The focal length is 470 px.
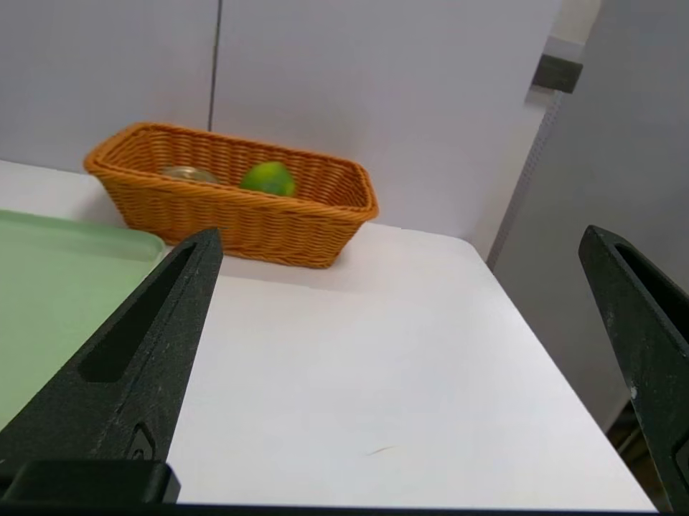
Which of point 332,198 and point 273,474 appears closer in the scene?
point 273,474

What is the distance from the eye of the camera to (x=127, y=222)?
0.492 metres

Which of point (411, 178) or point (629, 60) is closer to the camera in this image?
point (411, 178)

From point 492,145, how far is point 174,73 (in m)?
0.427

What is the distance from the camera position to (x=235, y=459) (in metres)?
0.291

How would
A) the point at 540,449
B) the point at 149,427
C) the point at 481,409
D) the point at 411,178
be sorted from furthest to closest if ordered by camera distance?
the point at 411,178, the point at 481,409, the point at 540,449, the point at 149,427

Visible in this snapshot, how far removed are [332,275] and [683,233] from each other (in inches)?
34.79

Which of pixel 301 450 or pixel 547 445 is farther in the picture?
pixel 547 445

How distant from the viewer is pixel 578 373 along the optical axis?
1.153 m

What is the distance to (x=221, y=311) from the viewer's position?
0.420 meters

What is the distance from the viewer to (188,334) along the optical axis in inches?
3.77

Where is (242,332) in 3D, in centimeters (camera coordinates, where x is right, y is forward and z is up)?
(-8.6, 40.0, -6.4)

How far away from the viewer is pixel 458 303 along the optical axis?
527 mm

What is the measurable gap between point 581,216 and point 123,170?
2.893 feet

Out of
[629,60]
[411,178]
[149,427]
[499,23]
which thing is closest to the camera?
[149,427]

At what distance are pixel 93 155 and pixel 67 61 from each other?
203 mm

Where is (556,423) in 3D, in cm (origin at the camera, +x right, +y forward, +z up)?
(17.8, 38.3, -13.9)

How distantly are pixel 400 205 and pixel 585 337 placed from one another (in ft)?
2.341

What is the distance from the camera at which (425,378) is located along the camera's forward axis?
39.9cm

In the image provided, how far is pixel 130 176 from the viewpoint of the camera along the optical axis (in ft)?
1.414

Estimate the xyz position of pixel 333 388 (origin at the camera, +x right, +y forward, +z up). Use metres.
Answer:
(-0.008, 0.365, -0.102)

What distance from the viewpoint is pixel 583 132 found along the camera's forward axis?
89.1cm
